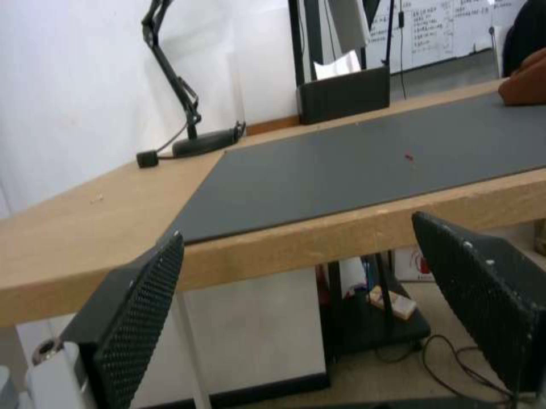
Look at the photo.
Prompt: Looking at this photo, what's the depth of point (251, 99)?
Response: Looking through the camera, point (251, 99) is about 88.4 centimeters away.

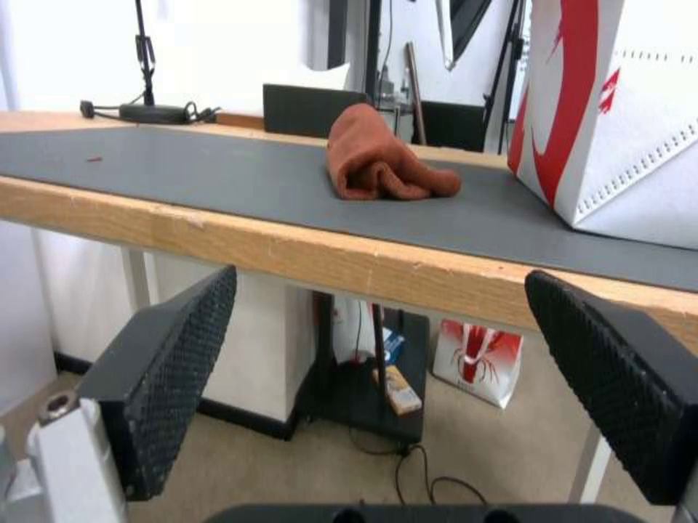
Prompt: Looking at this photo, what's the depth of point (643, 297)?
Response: Looking through the camera, point (643, 297) is about 20.5 centimeters away.

